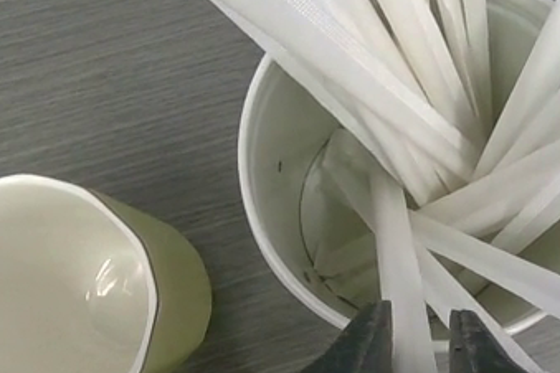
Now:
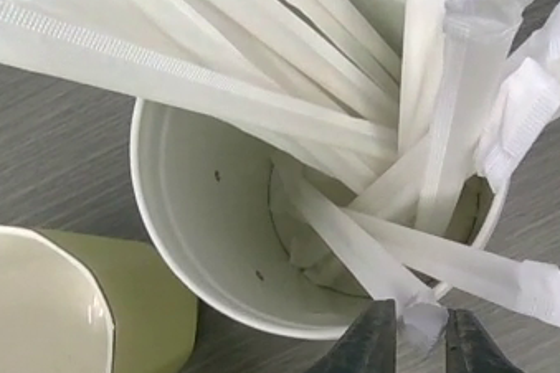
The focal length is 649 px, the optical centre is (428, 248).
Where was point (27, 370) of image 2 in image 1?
[21, 339]
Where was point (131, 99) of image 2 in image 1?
[170, 77]
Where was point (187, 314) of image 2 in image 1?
[202, 306]
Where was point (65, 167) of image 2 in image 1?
[85, 133]
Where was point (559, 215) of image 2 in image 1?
out of view
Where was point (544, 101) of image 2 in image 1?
out of view
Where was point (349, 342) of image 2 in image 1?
on the gripper
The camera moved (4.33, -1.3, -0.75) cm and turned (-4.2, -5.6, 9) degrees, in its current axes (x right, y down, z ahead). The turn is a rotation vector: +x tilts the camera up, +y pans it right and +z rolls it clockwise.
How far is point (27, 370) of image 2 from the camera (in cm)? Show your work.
Same point in image 1: (21, 339)
Lens distortion: too large to triangulate
Depth by eye ≈ 26.8 cm
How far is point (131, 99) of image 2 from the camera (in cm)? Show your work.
Same point in image 1: (170, 77)
Lens distortion: small
Without the rotation = (170, 77) rotated by (4.2, 5.6, -9) degrees = (210, 70)
Parallax in x = 210 - 131 = 79 px
Pixels from centre = 210 - 428 = -218 px
Depth = (focal length × move right - pixels from centre × move ahead) / parallax = (649 × 4.33 - (-218) × (-0.75)) / 79 = (2810.17 - 163.5) / 79 = 2646.67 / 79 = 33.5 cm
